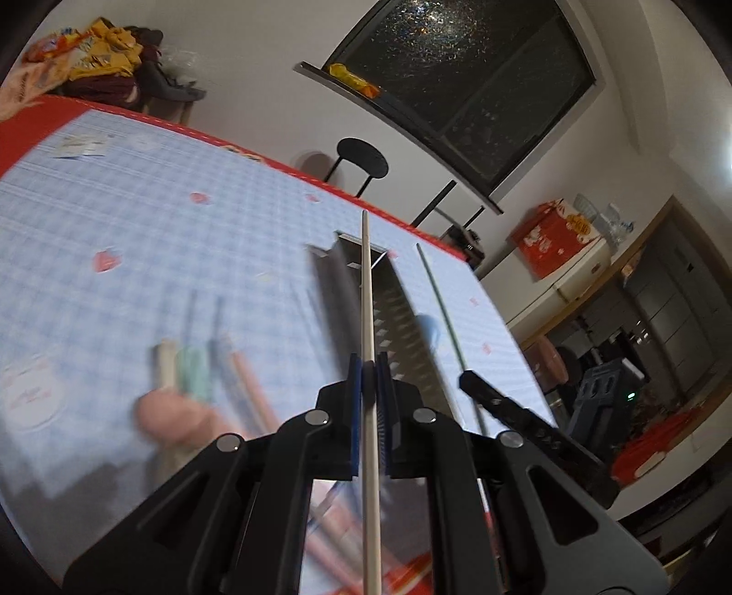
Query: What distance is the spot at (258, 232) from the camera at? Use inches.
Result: Maybe 13.2in.
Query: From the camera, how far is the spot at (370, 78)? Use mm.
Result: Estimated at 1045mm.
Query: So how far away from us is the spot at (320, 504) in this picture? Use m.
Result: Roughly 0.167m from the viewpoint.
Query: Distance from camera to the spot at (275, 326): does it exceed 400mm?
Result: No
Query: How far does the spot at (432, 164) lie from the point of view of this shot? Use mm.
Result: 1394mm.
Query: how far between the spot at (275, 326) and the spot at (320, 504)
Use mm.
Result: Estimated: 167mm.
